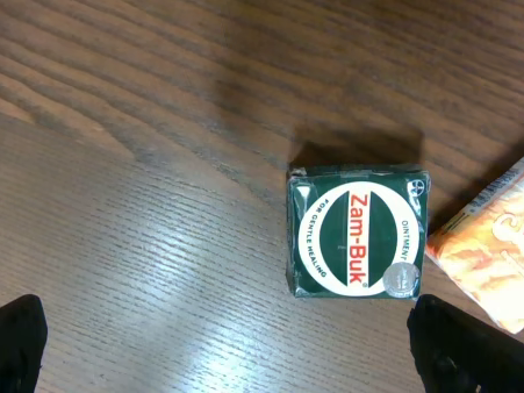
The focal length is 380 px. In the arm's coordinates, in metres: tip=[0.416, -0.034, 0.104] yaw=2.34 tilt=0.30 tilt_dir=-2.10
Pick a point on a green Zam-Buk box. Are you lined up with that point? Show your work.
Green Zam-Buk box: pixel (357, 233)
Where the gripper would land: (239, 212)
Error right in the image ≈ 0.056 m
Error up in the image ≈ -0.001 m
Image right, in the arm's axes = (cos(yaw), sin(yaw)) = (cos(2.34), sin(2.34)) = (-0.696, 0.718)
Image up, in the arm's axes = (-sin(yaw), cos(yaw)) = (-0.718, -0.696)
Move = error right · image right + error up · image up = 0.056 · (-0.696, 0.718) + (-0.001) · (-0.718, -0.696) = (-0.038, 0.041) m
Target = tip + move = (0.416, -0.034) + (-0.038, 0.041) = (0.378, 0.007) m
Length of the move = √((-0.038)² + 0.041²) = 0.056 m
Lined up (within 0.02 m)? 0.056 ≥ 0.02, so no
